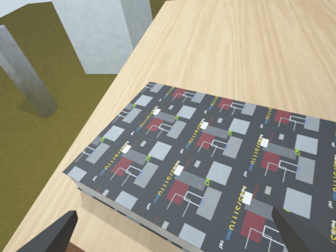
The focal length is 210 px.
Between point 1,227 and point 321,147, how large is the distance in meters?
1.491

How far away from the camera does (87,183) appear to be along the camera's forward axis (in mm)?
198

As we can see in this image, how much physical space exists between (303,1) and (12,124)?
2067 mm

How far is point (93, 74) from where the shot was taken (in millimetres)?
2145

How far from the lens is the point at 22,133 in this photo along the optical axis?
5.390 ft

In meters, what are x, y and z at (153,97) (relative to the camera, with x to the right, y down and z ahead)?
(-0.020, -0.038, 0.278)

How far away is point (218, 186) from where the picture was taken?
17.9 cm

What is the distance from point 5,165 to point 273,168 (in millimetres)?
1751

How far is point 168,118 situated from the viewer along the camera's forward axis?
245 millimetres

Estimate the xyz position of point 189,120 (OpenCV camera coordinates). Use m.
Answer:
(0.025, -0.007, 0.240)

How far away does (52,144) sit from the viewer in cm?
151.7

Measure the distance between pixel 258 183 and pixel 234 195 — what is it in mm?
23

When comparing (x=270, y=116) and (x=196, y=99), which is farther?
(x=196, y=99)

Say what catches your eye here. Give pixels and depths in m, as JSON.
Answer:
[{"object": "book", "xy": [212, 169], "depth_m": 0.191}]

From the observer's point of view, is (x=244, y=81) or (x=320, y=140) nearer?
(x=320, y=140)

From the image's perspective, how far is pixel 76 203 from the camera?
22.5 cm

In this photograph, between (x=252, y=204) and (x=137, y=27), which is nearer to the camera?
(x=252, y=204)

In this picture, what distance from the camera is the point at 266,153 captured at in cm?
19.6
